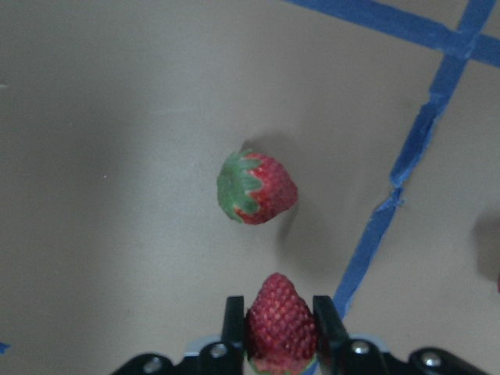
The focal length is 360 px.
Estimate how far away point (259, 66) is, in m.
0.15
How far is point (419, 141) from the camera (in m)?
0.16
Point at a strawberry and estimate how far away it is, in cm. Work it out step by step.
Position in the image: (255, 187)
Opposite edges: (231, 154), (272, 217)
Size in the image = √((272 - 231)² + (217 - 154)²) = 75 px
True size ≈ 3.2 cm
Distance = focal length × true size / size in the image = 360 × 3.2 / 75 = 15.4 cm
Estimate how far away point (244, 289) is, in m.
0.19
